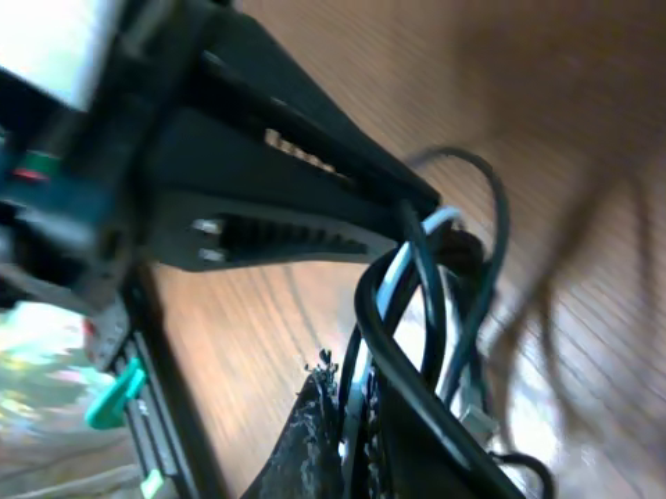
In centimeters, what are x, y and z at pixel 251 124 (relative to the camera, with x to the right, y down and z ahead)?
(-2.1, -3.3, 11.7)

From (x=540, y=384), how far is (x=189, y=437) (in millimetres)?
256

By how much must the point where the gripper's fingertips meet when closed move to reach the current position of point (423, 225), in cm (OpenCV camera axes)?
(2.6, -4.1, 3.4)

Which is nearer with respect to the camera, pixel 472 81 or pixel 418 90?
pixel 472 81

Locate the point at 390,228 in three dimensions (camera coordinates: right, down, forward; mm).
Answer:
(16, -6, 128)

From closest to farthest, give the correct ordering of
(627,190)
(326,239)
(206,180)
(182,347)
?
(206,180) < (326,239) < (627,190) < (182,347)

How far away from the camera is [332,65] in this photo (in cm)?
31.0

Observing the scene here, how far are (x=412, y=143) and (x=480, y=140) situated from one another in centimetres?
4.0

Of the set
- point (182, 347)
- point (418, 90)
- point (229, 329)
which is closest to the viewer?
point (418, 90)

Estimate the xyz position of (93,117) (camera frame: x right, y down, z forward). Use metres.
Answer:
(-0.053, -0.029, 0.099)

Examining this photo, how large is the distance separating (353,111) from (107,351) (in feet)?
0.97

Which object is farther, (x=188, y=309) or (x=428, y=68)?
(x=188, y=309)

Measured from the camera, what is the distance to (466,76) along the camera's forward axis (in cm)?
23.9

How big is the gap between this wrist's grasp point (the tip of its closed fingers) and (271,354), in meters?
0.21

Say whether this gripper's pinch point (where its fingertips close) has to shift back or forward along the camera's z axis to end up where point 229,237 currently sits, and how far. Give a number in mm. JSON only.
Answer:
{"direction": "forward", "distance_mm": 25}

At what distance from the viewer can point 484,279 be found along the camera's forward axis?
0.697 feet

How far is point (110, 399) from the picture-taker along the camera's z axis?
1.220 feet

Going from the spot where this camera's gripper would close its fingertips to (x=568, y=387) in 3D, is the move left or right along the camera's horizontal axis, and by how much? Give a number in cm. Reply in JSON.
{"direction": "right", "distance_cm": 9.7}

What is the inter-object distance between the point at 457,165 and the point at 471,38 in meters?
0.07

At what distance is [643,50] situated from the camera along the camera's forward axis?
0.610 ft

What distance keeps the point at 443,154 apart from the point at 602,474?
16.0 centimetres

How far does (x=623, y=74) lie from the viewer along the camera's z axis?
7.44 inches

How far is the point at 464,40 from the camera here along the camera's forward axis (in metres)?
0.24

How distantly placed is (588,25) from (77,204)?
22.2 centimetres

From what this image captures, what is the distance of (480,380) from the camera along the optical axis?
207 millimetres

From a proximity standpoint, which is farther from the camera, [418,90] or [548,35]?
[418,90]

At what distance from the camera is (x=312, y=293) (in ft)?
0.94
